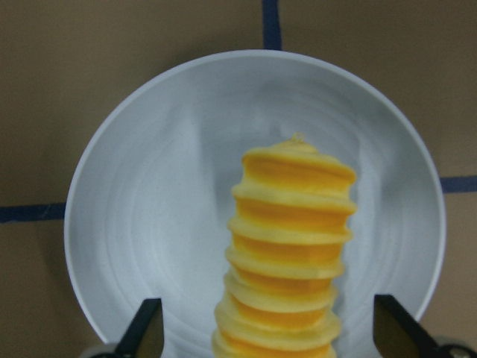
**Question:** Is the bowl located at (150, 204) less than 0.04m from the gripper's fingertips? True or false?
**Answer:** False

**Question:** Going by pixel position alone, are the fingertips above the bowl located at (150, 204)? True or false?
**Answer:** False

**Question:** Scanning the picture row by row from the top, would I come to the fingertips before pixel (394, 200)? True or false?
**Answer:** False

